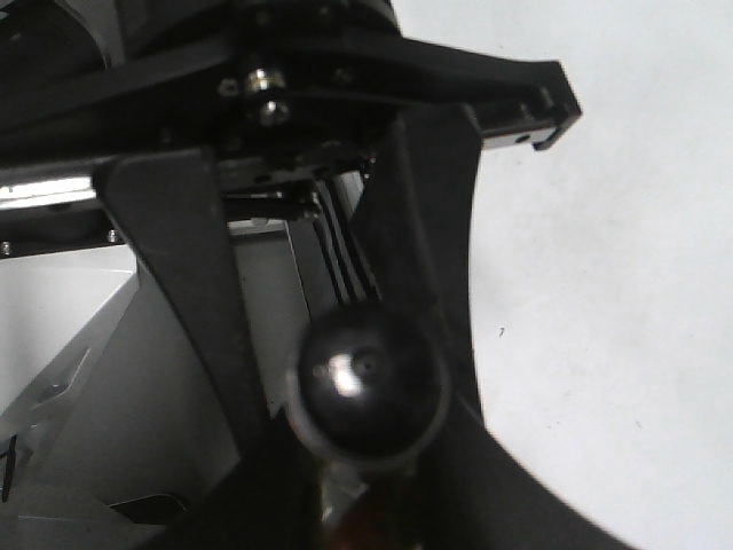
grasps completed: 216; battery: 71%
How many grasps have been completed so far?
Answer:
216 grasps
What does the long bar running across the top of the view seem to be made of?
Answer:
Black-coated metal
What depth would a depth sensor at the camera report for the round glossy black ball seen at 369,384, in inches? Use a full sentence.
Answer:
The distance from the camera to the round glossy black ball seen at 369,384 is 3.0 in.
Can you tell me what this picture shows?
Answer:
A close view of dark mechanical parts with a shiny rounded piece in front, beside a pale, lightly marked surface.
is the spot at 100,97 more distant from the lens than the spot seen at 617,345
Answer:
No
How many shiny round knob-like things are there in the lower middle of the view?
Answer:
There is one.
